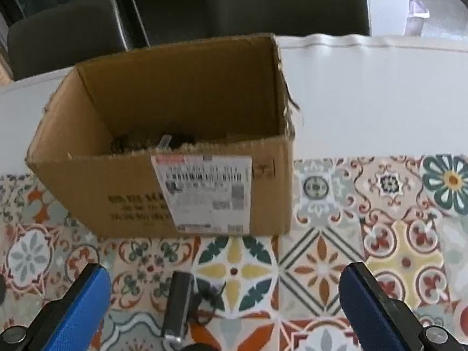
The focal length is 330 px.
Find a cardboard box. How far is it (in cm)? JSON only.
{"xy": [221, 93], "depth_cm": 36.9}
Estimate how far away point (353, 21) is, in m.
0.656
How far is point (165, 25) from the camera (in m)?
2.189
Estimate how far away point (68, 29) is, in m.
0.651
